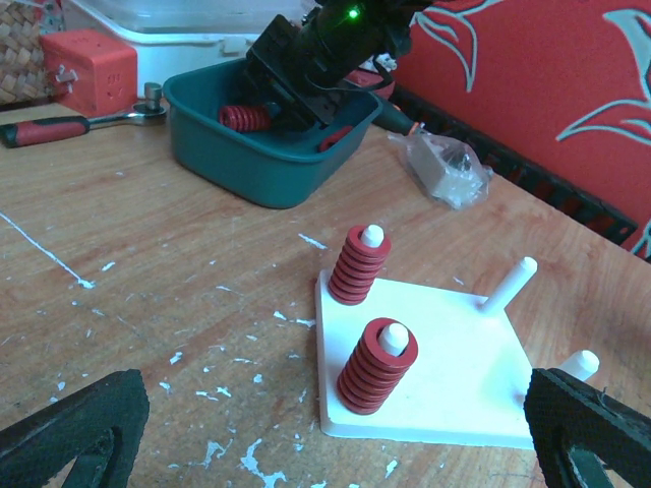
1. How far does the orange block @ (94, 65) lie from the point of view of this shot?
I'd estimate 352 millimeters.
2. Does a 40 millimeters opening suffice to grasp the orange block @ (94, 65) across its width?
no
